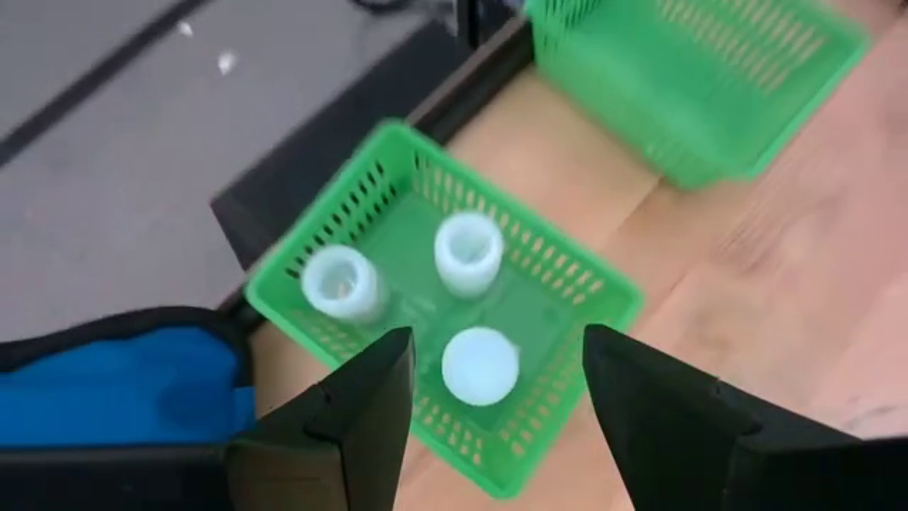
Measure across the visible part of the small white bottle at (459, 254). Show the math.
True span: about 3.1 cm
Endpoints: (434, 254), (501, 254)
Span in the image = 501 - 434 = 67 px
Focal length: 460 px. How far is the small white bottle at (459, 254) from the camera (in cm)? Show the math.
Depth = focal length * true span / span in the image = 460 * 3.1 / 67 = 21.3 cm
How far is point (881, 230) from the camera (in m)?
0.274
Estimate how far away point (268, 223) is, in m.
0.644
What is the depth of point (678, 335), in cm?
25.9
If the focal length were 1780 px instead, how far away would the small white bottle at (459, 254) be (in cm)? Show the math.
Depth = focal length * true span / span in the image = 1780 * 3.1 / 67 = 82.4 cm
